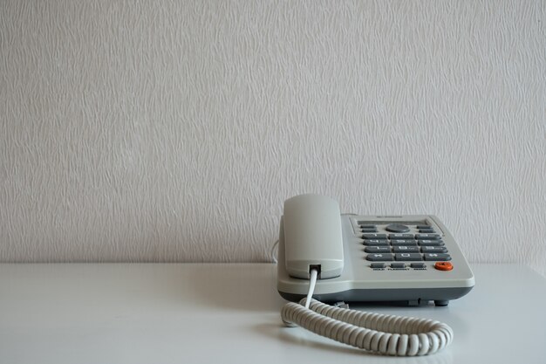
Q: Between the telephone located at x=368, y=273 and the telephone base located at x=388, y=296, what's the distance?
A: 2.7cm
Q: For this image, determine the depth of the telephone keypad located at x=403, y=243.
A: 99.2cm
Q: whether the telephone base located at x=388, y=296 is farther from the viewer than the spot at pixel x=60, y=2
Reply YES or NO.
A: NO
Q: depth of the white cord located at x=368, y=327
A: 90.0cm
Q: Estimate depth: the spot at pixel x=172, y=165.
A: 112.7cm
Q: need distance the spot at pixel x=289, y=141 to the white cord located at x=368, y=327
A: 28.5cm
